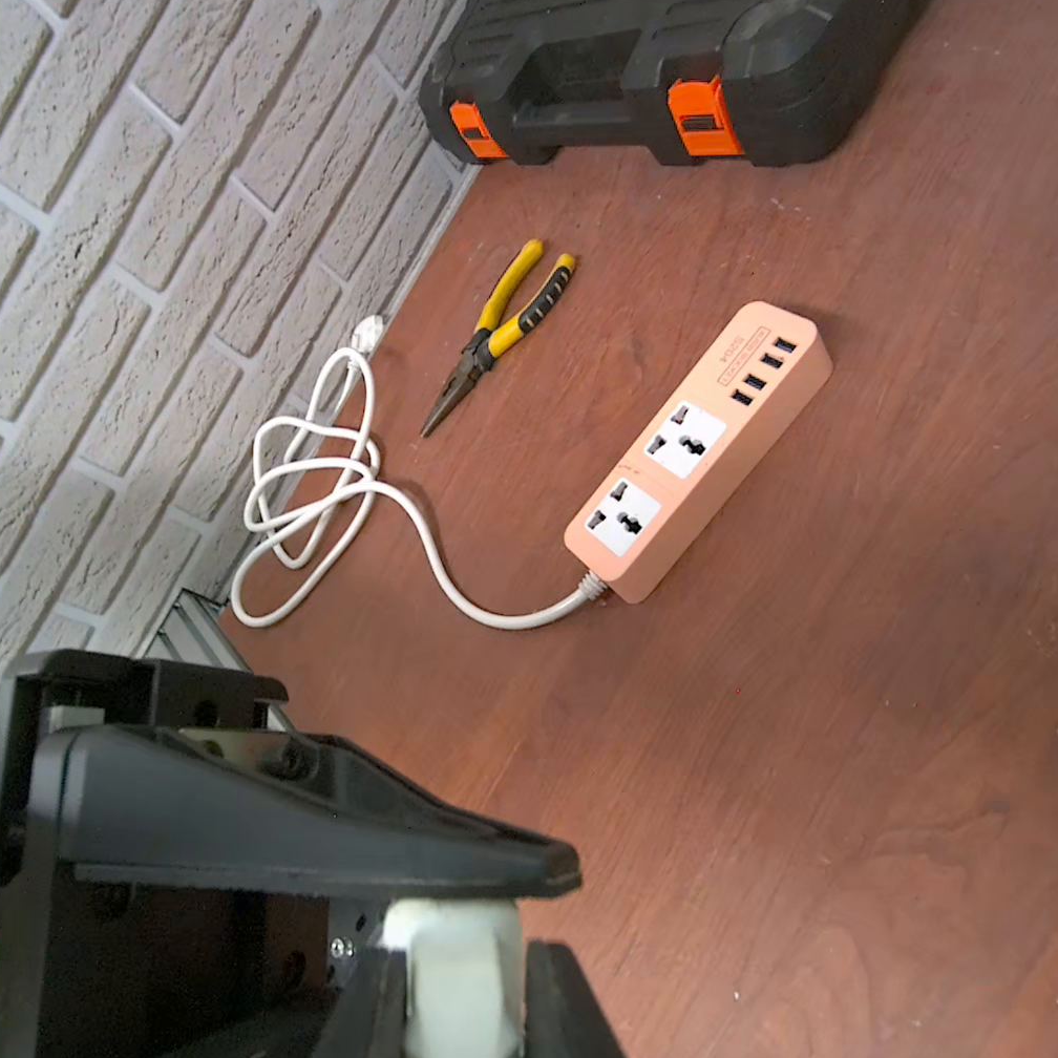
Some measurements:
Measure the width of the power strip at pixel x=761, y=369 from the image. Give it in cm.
The power strip at pixel x=761, y=369: about 5.8 cm.
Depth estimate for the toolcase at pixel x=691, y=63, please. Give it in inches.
Maybe 16.0 in.
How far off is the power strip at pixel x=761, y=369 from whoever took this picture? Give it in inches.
Looks like 14.3 in.
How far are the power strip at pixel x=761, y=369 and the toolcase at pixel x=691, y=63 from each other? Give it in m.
0.184 m or so.
